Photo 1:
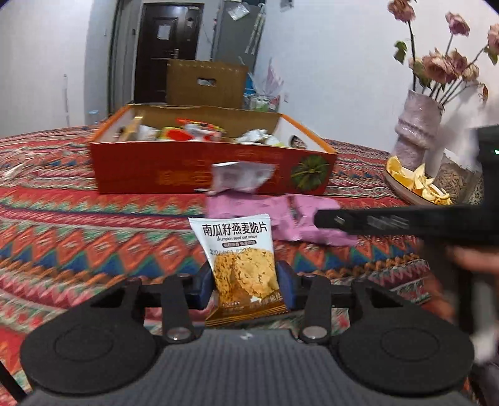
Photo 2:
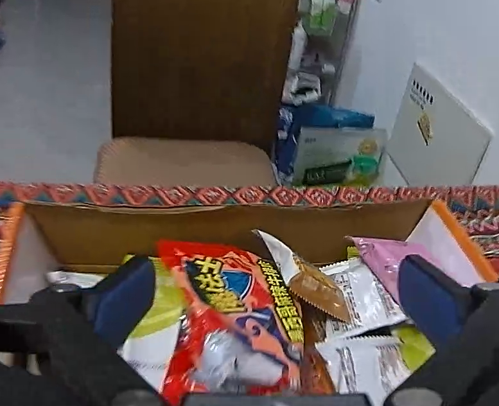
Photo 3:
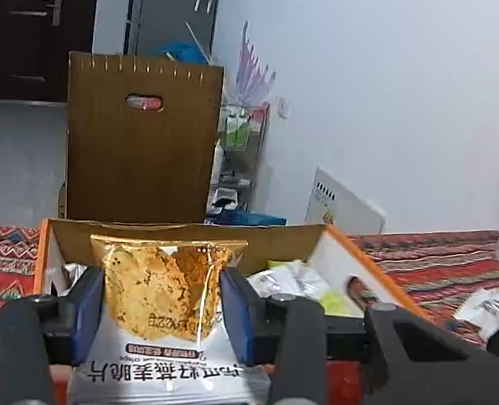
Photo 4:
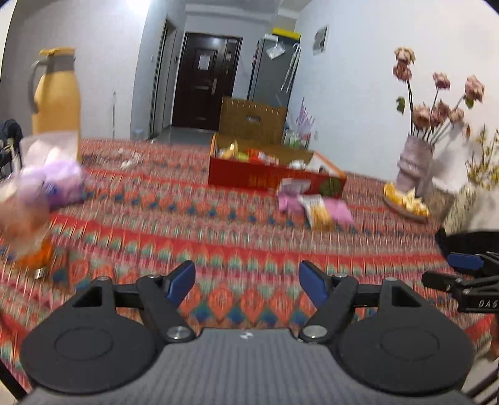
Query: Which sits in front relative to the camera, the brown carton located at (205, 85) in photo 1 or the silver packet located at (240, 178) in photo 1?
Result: The silver packet.
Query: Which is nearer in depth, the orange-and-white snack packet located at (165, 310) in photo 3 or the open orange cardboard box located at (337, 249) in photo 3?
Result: The orange-and-white snack packet.
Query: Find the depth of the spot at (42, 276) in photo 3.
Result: 13 in.
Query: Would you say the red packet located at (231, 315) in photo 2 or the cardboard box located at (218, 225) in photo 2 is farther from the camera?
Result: The cardboard box.
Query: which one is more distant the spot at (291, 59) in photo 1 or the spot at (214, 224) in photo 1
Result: The spot at (291, 59) in photo 1.
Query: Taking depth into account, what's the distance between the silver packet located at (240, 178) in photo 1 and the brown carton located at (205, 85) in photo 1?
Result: 38 in.
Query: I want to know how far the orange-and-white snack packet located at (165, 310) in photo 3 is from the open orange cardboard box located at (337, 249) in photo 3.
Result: 16 in.
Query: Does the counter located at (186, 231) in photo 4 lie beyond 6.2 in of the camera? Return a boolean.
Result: True
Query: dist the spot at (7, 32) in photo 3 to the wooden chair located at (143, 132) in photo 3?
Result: 148 in.
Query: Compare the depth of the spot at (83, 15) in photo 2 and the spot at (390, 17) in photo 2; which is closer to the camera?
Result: The spot at (390, 17) in photo 2.
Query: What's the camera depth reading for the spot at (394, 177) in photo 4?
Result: 39 in.
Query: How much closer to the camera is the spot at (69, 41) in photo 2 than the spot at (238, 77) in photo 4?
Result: 67 in.
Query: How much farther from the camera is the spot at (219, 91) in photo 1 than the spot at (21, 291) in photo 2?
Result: 29 in.
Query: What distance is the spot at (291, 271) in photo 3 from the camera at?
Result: 20 in.
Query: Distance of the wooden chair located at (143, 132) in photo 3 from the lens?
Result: 44 in.
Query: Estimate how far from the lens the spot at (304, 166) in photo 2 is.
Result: 61 in.
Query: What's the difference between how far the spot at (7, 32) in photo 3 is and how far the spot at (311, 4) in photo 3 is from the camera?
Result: 85 in.
